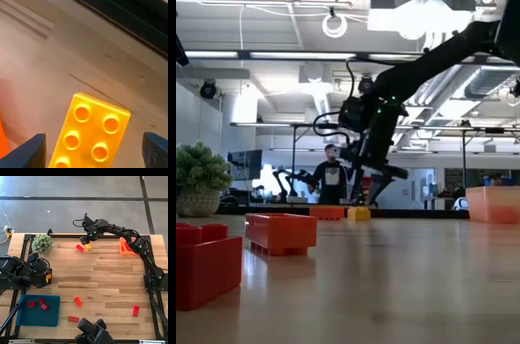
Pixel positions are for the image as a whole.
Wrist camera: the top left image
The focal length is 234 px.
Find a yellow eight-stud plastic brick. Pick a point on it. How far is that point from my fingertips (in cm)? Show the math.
Where the fingertips would meet: pixel (97, 142), depth ≈ 10.9 cm
Yellow eight-stud plastic brick: pixel (85, 151), depth ≈ 12.7 cm
Forward = object depth - fingertip depth = 12.7 - 10.9 = 1.8 cm
Right of the fingertips ≈ -0.5 cm
Down from the fingertips ≈ 0.8 cm
Distance = √(forward² + right² + down²) = √(1.8² + (-0.5)² + 0.8²) = 2.0 cm
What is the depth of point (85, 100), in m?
0.123
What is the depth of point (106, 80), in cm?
14.1
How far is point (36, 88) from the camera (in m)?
0.150
